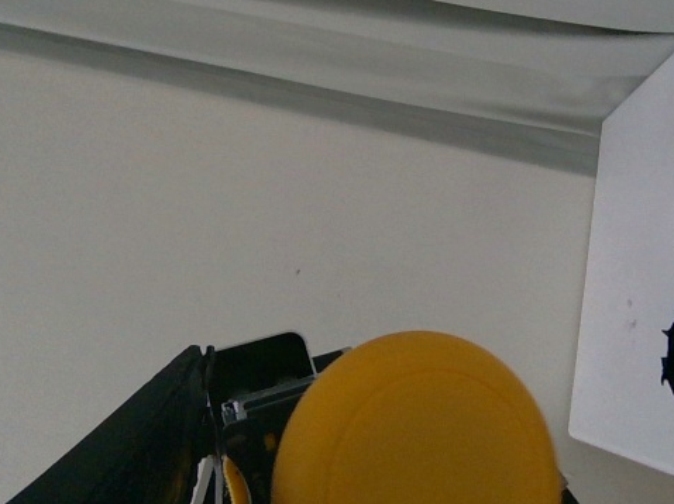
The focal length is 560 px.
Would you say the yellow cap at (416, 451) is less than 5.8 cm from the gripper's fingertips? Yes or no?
Yes
